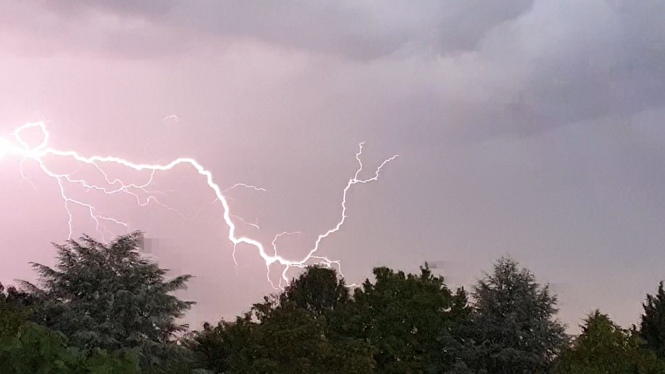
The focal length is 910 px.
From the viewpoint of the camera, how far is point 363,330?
176ft

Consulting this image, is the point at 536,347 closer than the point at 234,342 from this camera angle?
No

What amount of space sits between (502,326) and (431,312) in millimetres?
4227

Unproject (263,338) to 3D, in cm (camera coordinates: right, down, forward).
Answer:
(-234, 511, 3098)

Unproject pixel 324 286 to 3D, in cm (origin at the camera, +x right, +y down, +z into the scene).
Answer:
(-61, 783, 7224)

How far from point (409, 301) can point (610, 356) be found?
103 ft

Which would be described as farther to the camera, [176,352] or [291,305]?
[176,352]

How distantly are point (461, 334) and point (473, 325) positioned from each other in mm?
911

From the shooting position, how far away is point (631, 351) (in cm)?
2255

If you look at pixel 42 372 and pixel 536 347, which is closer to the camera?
pixel 42 372

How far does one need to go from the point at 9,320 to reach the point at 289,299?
55007 millimetres

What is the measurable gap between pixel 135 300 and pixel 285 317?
1144cm

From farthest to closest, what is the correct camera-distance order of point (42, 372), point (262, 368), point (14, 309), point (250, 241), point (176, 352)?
point (250, 241), point (176, 352), point (262, 368), point (14, 309), point (42, 372)

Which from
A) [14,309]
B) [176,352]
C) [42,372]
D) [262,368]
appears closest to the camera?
[42,372]

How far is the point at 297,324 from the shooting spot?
31.7m

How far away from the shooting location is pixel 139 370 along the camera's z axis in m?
9.33

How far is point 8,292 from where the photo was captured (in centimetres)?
4746

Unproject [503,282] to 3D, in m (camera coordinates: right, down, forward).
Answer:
(10.29, 5.76, 54.79)

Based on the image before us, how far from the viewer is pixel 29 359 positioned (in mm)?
9351

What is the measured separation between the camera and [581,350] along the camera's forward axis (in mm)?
23048

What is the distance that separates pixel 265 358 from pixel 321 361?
189 cm

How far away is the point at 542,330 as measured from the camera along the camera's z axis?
52.2 metres

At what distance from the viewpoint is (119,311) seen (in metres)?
41.0
